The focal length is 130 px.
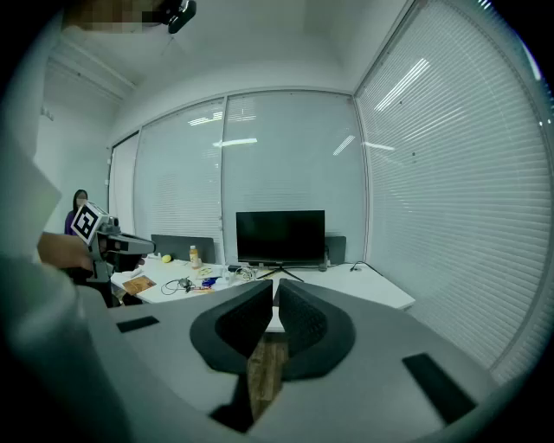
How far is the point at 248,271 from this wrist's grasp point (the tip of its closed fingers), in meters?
0.873

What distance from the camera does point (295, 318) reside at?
0.271 feet

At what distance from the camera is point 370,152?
89.6cm

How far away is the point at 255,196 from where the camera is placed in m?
1.009

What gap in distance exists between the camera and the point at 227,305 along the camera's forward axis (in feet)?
0.193

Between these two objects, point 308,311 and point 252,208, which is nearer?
point 308,311

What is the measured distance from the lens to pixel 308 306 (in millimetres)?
71

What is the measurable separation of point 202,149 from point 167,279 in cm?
109.5

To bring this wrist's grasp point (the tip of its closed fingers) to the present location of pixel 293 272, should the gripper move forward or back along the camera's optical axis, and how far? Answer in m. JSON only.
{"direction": "forward", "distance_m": 0.823}

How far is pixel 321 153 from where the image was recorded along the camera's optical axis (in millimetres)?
971

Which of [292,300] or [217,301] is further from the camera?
[292,300]

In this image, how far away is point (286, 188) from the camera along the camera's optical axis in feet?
3.273

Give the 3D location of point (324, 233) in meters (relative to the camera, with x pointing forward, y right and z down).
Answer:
(0.828, 0.298, 0.089)

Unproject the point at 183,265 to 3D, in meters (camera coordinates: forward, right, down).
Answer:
(0.955, -0.814, 0.394)

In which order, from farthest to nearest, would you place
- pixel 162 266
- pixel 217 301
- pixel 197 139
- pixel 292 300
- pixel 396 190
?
pixel 197 139 → pixel 162 266 → pixel 396 190 → pixel 292 300 → pixel 217 301

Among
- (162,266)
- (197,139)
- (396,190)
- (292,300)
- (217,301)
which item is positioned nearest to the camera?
(217,301)

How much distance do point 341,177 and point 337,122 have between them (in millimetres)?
521

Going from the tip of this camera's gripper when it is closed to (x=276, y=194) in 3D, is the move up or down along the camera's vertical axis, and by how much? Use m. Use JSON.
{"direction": "up", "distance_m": 0.249}

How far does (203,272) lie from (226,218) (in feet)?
1.478

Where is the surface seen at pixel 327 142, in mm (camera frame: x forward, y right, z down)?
(963, 408, -643)

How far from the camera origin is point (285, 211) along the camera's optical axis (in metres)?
0.846

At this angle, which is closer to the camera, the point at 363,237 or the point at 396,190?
the point at 396,190

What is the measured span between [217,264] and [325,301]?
1165mm

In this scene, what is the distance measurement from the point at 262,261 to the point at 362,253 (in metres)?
0.849

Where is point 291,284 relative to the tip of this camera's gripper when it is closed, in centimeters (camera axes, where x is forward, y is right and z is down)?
(-0.6, 1.7, 0.0)

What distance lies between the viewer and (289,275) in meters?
0.872

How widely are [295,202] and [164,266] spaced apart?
1228mm
